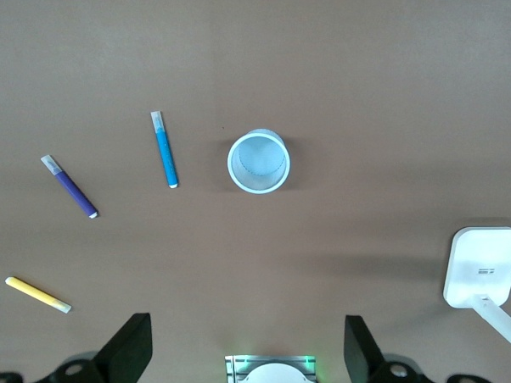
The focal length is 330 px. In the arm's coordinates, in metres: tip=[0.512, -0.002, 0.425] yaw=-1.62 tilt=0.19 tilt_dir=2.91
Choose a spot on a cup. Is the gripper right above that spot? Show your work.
Cup: pixel (259, 159)
Spot straight below the gripper: (273, 165)
Gap right in the image ≈ -0.024 m
Gap up in the image ≈ 0.011 m
Image right, in the arm's axes = (cos(yaw), sin(yaw)) = (cos(-1.62), sin(-1.62)) = (-0.049, -0.999)
Image up, in the arm's axes = (-sin(yaw), cos(yaw)) = (0.999, -0.049)
Move = gap right × image right + gap up × image up = -0.024 × (-0.049, -0.999) + 0.011 × (0.999, -0.049) = (0.012, 0.023) m
Goal = tip + move = (0.512, -0.002) + (0.012, 0.023) = (0.524, 0.021) m
Length of the move = √(0.012² + 0.023²) = 0.026 m
Lined up (within 0.02 m)? 0.026 ≥ 0.02, so no
